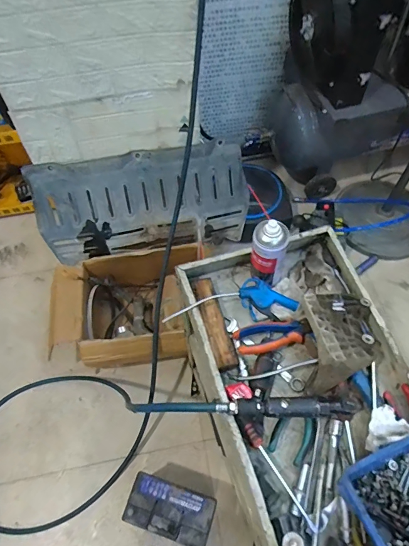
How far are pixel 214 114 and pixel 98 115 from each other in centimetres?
80.6

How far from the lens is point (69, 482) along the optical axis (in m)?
1.243

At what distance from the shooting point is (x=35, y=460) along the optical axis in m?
1.279

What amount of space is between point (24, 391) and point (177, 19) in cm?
128.1

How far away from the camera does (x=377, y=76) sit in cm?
145.3

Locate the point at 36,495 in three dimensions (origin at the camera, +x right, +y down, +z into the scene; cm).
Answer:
(-53.3, 70.6, 122.7)

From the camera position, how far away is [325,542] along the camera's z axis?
0.602 m

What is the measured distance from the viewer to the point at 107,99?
1.148 metres

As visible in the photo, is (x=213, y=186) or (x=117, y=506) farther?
(x=213, y=186)

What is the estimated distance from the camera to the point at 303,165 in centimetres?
167.0

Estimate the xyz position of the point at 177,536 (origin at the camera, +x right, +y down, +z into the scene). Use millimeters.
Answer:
(-70, 693, 1015)

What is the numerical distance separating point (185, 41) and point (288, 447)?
100.3 cm

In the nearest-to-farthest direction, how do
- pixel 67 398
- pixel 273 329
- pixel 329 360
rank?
1. pixel 329 360
2. pixel 273 329
3. pixel 67 398

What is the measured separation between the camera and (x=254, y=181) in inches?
71.89

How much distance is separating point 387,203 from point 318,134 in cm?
47.4

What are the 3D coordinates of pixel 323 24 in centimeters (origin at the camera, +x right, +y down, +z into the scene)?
(37.8, -79.1, 122.9)

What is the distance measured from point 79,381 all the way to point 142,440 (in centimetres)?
31.1

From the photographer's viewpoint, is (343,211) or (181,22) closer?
(181,22)

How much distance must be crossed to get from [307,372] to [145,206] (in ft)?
2.905

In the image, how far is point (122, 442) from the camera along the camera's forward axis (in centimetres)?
127.3

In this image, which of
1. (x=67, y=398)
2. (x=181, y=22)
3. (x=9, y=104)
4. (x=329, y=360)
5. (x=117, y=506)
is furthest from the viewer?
(x=67, y=398)

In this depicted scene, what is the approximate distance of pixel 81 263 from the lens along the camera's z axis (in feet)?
4.520

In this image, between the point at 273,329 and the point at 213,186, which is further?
the point at 213,186
